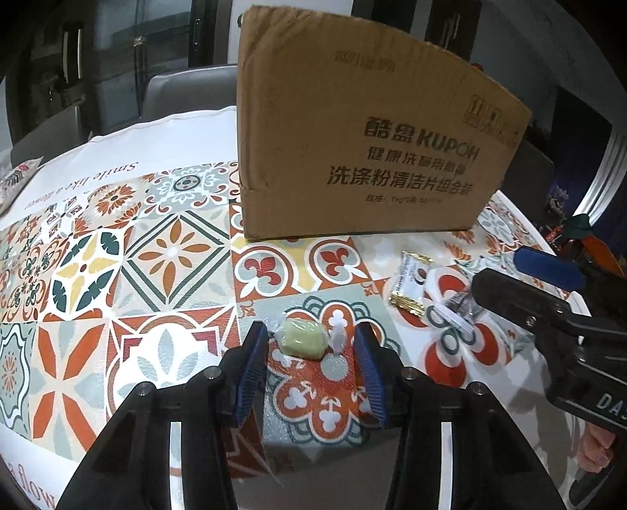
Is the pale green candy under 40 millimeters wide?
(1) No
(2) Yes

(2) Yes

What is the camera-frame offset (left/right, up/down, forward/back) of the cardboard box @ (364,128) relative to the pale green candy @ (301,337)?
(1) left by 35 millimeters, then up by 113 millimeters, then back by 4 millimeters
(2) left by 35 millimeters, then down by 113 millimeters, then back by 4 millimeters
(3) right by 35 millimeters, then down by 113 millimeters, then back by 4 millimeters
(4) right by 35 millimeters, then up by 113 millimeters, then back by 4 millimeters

(4) right by 35 millimeters, then up by 113 millimeters, then back by 4 millimeters

